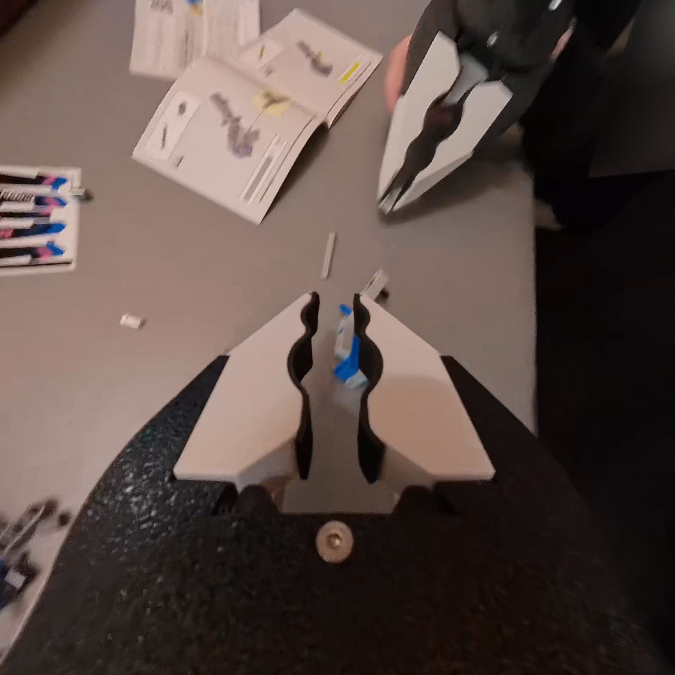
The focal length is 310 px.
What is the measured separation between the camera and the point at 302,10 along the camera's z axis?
1.055 ft

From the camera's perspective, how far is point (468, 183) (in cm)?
28.9

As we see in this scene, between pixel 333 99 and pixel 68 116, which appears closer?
pixel 68 116

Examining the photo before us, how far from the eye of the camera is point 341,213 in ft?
0.804

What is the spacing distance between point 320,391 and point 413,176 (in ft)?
0.539

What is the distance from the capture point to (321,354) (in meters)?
0.204

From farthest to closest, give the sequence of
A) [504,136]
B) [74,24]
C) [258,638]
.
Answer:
[504,136], [74,24], [258,638]

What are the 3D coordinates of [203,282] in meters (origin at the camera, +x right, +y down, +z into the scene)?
(-0.088, -0.036, 0.202)

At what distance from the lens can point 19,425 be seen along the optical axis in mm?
157

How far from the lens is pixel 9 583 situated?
0.135 m

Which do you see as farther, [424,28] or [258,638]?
[424,28]

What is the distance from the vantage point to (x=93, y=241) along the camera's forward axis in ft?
0.639

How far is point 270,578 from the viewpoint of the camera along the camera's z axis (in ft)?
0.154

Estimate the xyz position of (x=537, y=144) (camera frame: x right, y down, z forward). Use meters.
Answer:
(0.207, -0.201, 0.314)

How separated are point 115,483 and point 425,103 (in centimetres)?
25.5

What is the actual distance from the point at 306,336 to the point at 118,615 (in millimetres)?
75

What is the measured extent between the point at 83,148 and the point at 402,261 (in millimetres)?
243

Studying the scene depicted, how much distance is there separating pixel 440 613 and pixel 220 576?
0.032 meters

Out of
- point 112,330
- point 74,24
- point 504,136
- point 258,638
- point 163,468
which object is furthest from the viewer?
point 504,136

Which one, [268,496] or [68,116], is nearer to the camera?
[268,496]

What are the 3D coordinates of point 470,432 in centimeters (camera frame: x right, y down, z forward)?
(3.1, 2.2, 7.3)

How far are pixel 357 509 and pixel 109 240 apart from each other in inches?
8.93

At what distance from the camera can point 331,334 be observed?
0.210m
